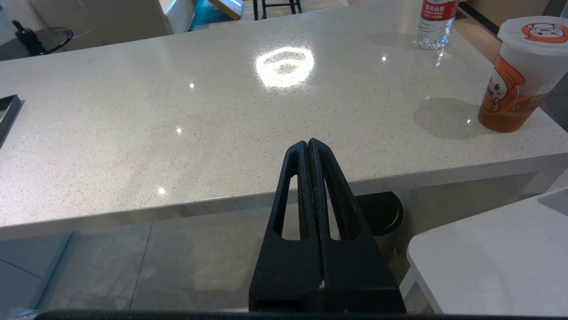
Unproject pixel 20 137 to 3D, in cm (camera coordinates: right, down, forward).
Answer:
(-53.8, -5.3, 56.7)

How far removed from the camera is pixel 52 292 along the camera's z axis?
1201 millimetres

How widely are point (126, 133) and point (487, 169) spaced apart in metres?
0.61

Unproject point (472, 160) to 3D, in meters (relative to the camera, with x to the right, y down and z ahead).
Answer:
(0.267, -0.004, 0.404)

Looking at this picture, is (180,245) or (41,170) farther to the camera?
(180,245)

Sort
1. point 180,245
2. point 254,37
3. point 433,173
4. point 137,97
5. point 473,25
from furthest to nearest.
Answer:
1. point 473,25
2. point 180,245
3. point 254,37
4. point 137,97
5. point 433,173

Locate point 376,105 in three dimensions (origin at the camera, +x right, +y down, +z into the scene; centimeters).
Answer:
(16.0, -10.2, 50.2)

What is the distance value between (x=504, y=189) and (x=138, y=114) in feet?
2.34

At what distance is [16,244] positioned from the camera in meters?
1.06

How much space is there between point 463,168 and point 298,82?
334 millimetres

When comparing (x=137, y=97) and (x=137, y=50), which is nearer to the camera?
(x=137, y=97)

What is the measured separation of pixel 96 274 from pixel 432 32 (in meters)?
1.51

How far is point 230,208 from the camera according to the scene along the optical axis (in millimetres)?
429

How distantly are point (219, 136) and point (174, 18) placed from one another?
199.7cm

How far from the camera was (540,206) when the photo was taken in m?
0.45

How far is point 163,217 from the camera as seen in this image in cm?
42.9

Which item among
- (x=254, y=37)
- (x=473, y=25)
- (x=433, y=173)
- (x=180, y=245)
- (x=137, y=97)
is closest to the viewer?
(x=433, y=173)

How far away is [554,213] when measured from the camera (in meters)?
0.43

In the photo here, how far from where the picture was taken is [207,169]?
0.45 m

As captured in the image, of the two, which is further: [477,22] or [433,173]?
[477,22]

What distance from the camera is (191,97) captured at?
23.13 inches

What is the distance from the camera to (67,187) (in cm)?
46.0

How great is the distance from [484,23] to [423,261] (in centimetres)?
274.4
